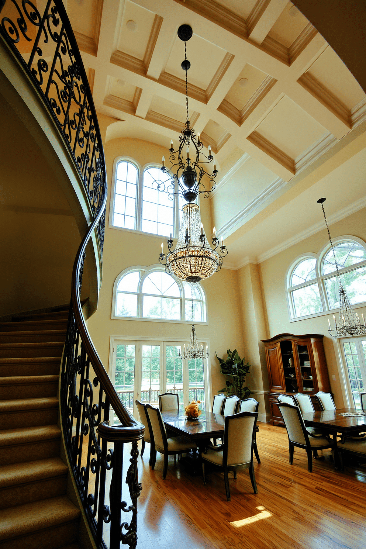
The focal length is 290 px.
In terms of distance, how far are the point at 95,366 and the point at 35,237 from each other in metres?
3.15

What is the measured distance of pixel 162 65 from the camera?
5711 millimetres

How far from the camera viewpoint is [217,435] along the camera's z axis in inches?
155

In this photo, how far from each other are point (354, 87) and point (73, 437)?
638cm

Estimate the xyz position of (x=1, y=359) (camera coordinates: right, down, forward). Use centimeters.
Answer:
(-176, 82, 281)

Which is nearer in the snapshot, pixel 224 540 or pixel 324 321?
pixel 224 540

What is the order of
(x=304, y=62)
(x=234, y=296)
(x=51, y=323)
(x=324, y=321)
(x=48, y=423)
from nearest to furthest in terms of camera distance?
(x=48, y=423), (x=51, y=323), (x=304, y=62), (x=324, y=321), (x=234, y=296)

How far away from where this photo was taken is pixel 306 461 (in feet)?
15.2

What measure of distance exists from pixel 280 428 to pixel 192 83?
8.23 meters

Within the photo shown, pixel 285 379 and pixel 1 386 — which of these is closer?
pixel 1 386

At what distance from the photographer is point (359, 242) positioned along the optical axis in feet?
21.3

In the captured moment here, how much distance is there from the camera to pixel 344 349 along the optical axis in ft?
21.7

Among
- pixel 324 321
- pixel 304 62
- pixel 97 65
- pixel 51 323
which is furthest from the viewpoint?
pixel 324 321

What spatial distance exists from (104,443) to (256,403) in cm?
372

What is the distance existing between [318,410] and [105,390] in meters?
5.97

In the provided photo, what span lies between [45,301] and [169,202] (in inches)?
216

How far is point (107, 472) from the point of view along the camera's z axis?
13.6ft

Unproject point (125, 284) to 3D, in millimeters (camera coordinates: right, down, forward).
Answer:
(-1548, 264, 7824)

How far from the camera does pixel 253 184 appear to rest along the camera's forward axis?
7.52m

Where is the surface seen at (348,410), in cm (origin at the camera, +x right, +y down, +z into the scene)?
(300, 245, 524)

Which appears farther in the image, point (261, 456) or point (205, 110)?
point (205, 110)

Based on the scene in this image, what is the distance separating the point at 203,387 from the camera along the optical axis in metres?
8.24

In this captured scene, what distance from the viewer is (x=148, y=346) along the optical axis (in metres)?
7.66
